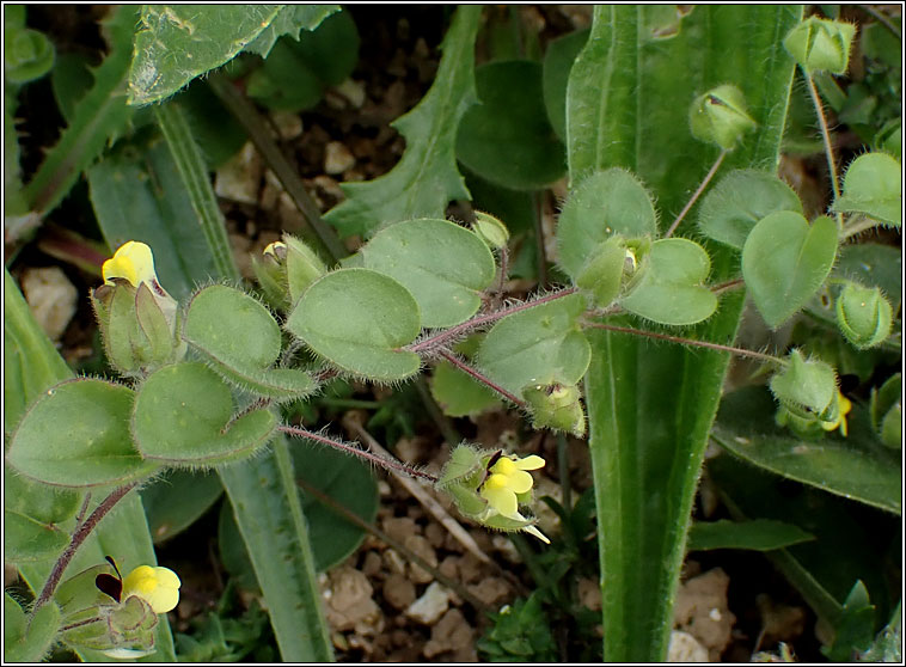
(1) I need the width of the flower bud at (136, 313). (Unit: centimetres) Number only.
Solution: 0.8
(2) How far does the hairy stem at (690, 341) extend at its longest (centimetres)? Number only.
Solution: 2.4
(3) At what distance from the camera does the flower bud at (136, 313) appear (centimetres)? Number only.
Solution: 14.8
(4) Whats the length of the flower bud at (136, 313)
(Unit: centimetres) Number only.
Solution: 1.3
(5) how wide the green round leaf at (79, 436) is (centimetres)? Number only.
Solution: 1.2
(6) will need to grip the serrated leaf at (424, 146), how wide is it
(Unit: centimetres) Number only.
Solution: 1.5
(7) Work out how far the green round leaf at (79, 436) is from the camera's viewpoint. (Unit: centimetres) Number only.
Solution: 14.6
